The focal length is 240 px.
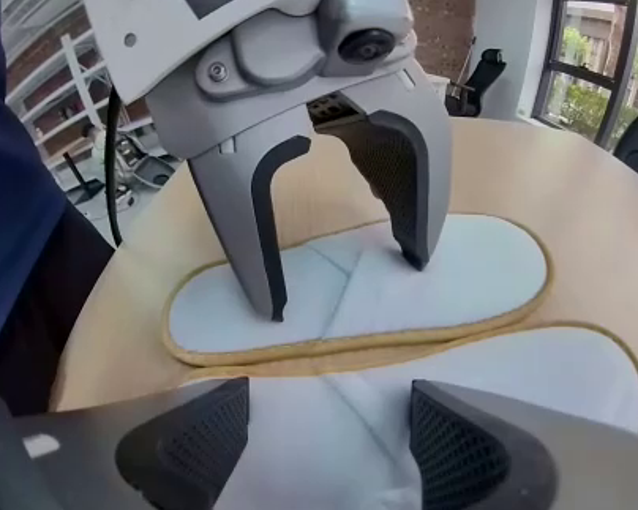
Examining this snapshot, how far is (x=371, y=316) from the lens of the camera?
0.13 metres

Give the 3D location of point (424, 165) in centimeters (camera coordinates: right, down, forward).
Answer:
(4.8, -4.2, 10.0)

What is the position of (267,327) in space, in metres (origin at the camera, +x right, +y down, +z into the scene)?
(-0.031, 0.044, 0.138)

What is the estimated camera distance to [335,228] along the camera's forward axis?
202 mm

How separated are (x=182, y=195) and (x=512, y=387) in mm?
363

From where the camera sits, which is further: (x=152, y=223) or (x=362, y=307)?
(x=152, y=223)

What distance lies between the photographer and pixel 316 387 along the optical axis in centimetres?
10.1

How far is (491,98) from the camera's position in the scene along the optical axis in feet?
7.03

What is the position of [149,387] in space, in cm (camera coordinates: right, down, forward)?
(-10.6, 8.0, 11.8)

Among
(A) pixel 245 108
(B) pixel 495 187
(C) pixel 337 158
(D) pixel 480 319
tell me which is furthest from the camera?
(C) pixel 337 158

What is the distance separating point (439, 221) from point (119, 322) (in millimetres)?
235

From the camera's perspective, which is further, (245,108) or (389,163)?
(389,163)

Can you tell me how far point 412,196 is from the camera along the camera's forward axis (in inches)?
4.46

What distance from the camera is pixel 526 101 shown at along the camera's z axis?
175.0cm

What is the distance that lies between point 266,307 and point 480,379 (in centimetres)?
11.2

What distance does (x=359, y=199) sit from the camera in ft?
0.75

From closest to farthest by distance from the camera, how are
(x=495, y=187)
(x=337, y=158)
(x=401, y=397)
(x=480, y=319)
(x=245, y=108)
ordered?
(x=245, y=108) → (x=401, y=397) → (x=480, y=319) → (x=495, y=187) → (x=337, y=158)

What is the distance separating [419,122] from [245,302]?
5.59 inches

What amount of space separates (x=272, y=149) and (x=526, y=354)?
0.499ft

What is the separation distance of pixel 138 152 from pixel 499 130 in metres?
3.43

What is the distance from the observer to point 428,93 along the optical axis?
85 mm

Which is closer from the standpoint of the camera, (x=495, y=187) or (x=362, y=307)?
(x=362, y=307)

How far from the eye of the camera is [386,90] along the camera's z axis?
82mm
